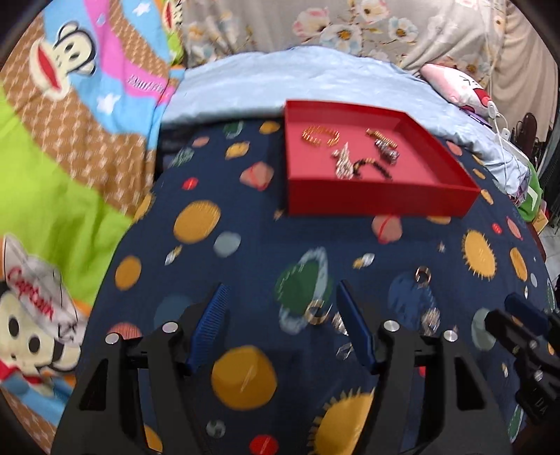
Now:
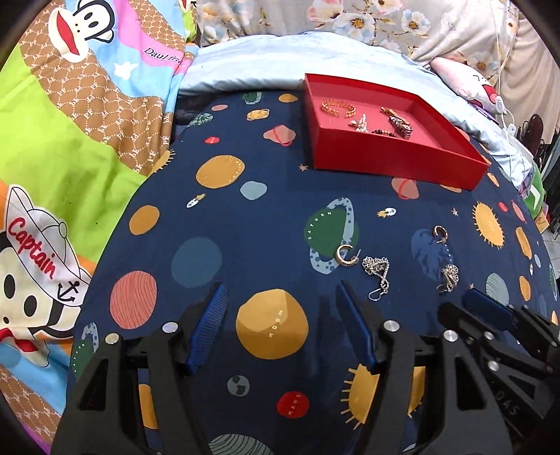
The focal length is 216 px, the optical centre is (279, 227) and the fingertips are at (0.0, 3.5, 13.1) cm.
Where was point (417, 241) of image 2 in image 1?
[396, 289]
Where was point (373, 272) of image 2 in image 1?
[341, 332]
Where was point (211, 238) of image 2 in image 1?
[188, 295]
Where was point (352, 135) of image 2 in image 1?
[327, 183]
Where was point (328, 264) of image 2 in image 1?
[297, 323]
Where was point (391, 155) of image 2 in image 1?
[371, 197]
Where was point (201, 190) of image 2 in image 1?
[179, 242]
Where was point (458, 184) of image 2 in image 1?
[447, 213]
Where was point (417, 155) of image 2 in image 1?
[400, 193]
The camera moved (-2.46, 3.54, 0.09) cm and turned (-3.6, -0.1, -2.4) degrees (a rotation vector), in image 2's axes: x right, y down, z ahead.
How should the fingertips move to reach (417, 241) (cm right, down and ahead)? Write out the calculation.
Match in image 1: (396, 289)
Lens distortion: too large to triangulate
Estimated depth: about 16.6 cm
Right of the camera: about 12.5 cm
Down from the camera: about 1.3 cm
Offset = (right, down, depth) - fingertips = (12.5, 1.3, 16.6) - (0.0, 3.5, 13.1) = (12.5, -2.2, 3.5) cm
Between the fingers? no
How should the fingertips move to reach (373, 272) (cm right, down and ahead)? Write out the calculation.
Match in image 1: (341, 332)
Lens distortion: too large to triangulate
Estimated depth: about 14.9 cm
Right of the camera: about 7.0 cm
Down from the camera: about 3.4 cm
Offset = (right, down, depth) - fingertips = (7.0, 3.4, 14.9) - (0.0, 3.5, 13.1) = (7.0, -0.1, 1.8) cm
Between the fingers? no
